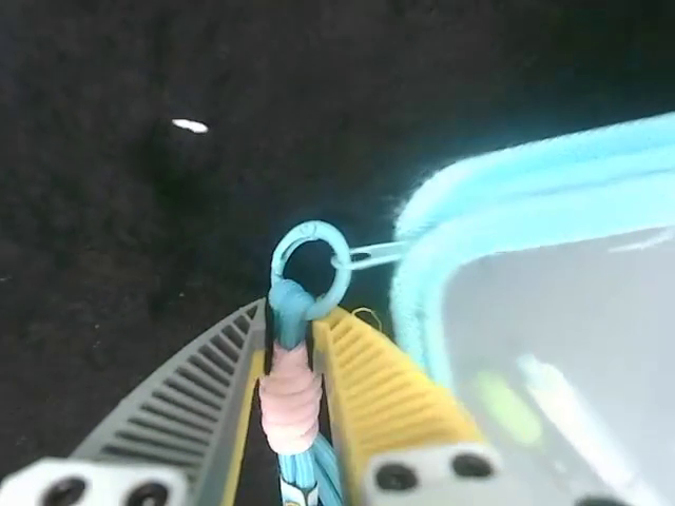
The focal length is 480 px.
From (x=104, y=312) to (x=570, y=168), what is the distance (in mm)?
124

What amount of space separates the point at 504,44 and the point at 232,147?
62 mm

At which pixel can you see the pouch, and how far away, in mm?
[547,306], 132 mm

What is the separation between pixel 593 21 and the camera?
0.337ft

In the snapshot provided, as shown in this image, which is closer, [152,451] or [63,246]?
[152,451]

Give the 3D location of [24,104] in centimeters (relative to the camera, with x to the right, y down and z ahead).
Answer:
(-6.6, -3.1, 10.6)

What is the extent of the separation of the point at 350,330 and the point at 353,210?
29 millimetres

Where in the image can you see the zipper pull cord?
[287,395]

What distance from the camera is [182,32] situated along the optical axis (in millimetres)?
98

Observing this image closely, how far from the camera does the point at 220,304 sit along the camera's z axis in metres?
0.129

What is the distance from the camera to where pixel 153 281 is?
0.412 ft

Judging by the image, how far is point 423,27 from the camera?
99 millimetres

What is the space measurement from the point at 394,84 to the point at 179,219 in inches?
2.36

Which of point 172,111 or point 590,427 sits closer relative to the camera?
point 172,111

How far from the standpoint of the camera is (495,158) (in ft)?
0.372

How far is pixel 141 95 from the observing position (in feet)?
0.337

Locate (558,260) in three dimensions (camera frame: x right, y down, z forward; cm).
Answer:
(6.1, 0.4, 12.6)

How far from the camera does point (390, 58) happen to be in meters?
0.102
